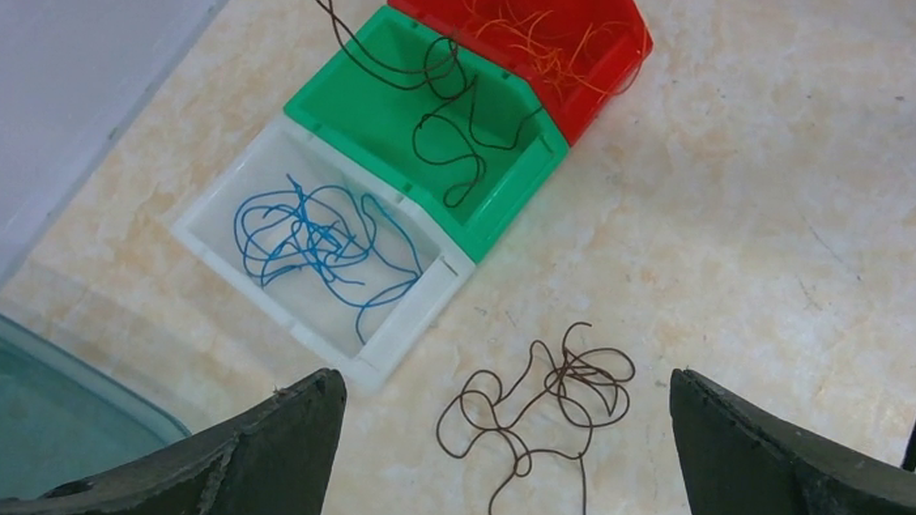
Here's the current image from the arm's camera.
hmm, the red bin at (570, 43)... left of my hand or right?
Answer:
right
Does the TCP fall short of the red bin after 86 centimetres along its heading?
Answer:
No.
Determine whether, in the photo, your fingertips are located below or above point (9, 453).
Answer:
Above.
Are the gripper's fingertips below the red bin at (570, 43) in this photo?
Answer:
Yes.
